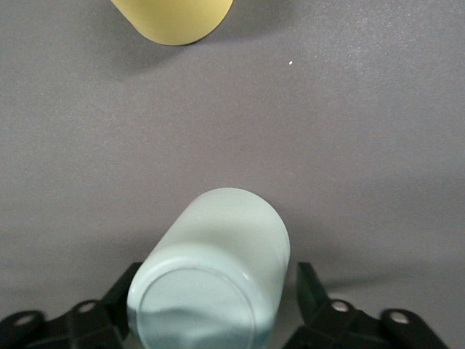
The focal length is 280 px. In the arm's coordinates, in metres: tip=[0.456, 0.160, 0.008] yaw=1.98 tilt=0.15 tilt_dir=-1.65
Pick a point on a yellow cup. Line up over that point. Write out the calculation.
Yellow cup: at (168, 22)
Where the gripper would land: (215, 278)
Gap right in the image ≈ -0.021 m
Gap up in the image ≈ 0.144 m
Image right, in the arm's axes = (cos(yaw), sin(yaw)) = (cos(1.98), sin(1.98)) = (-0.398, 0.917)
Image up, in the arm's axes = (-sin(yaw), cos(yaw)) = (-0.917, -0.398)
Move = gap right × image right + gap up × image up = -0.021 × (-0.398, 0.917) + 0.144 × (-0.917, -0.398) = (-0.124, -0.077) m
New position = tip + move = (0.456, 0.160) + (-0.124, -0.077) = (0.332, 0.083) m
Distance to move = √((-0.124)² + (-0.077)²) = 0.146 m
Already lined up (within 0.02 m)? 0.146 ≥ 0.02, so no
